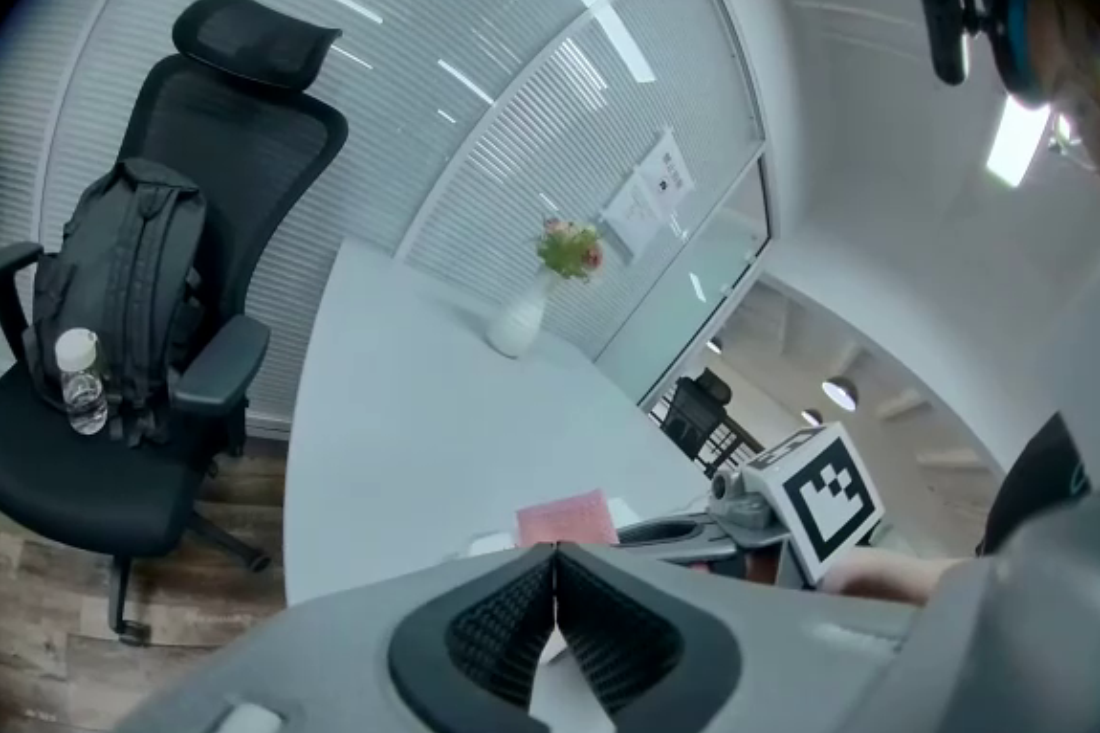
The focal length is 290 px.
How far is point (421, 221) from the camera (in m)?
0.720
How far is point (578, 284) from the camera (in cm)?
122.5
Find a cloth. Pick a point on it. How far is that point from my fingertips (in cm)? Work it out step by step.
Where the fingertips would meet: pixel (579, 533), depth ~ 11.0 cm
Cloth: pixel (567, 517), depth ~ 18.7 cm
Ahead = object depth - fingertip depth = 18.7 - 11.0 = 7.7 cm
Right of the fingertips ~ -0.3 cm
Down from the fingertips ~ 2.6 cm
Total distance = sqrt(ahead**2 + right**2 + down**2) = sqrt(7.7**2 + (-0.3)**2 + 2.6**2) = 8.1 cm
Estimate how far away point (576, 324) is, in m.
1.381
